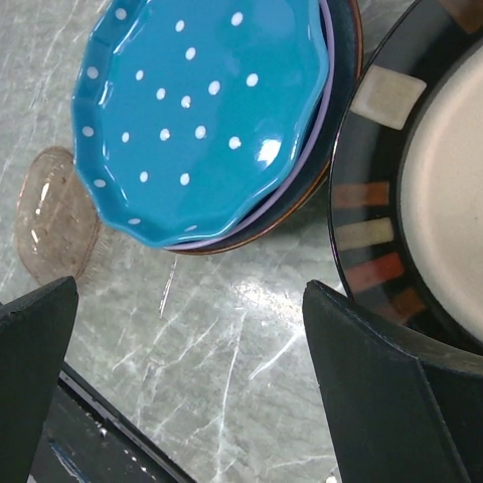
Query: You're trying to reach the dark plate at pixel (438,34). Move left or right? Tell me briefly.
Result: Going by the photo, right.
Query: The dark plate at pixel (438,34) — how far ahead of the fingertips along the approach axis in m? Tell me briefly.
Result: 0.100 meters from the fingertips.
Query: Along the direction of approach, how far does the teal plate at pixel (196,96) lie ahead of the tips in m? Tell me briefly.
Result: Around 0.151 meters forward.
Query: hand lined up w/ the teal plate at pixel (196,96) to within 0.02 meters?
Result: yep
